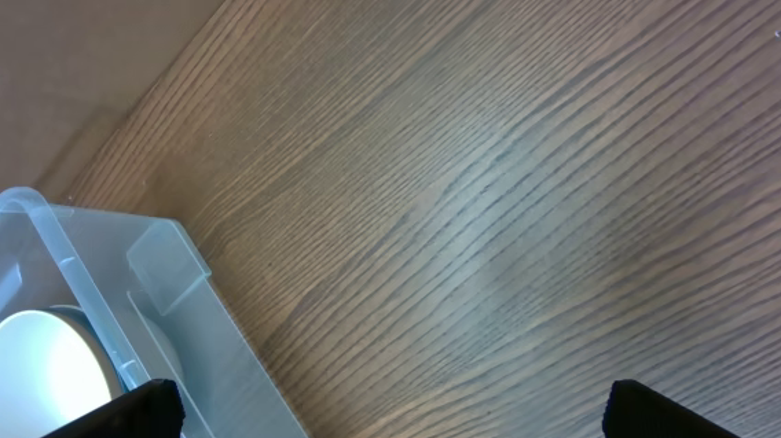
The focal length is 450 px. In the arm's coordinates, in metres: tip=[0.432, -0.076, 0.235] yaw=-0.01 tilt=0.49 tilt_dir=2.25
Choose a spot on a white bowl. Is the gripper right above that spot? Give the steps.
White bowl: pixel (47, 381)
Spot straight below the gripper: (496, 274)
Offset right in the picture ≈ -0.374 m
Offset up in the picture ≈ -0.105 m
Picture right, in the arm's axes = (cos(yaw), sin(yaw)) = (cos(-0.01), sin(-0.01)) = (1.000, -0.010)
Picture up, in the arm's axes = (-sin(yaw), cos(yaw)) = (0.010, 1.000)
Move = offset right × picture right + offset up × picture up = -0.374 × (1.000, -0.010) + (-0.105) × (0.010, 1.000) = (-0.375, -0.101) m
New position = tip + move = (0.432, -0.076) + (-0.375, -0.101) = (0.057, -0.177) m
Distance to move = √((-0.375)² + (-0.101)²) = 0.388 m
Lined up (within 0.02 m)? 0.388 ≥ 0.02, so no
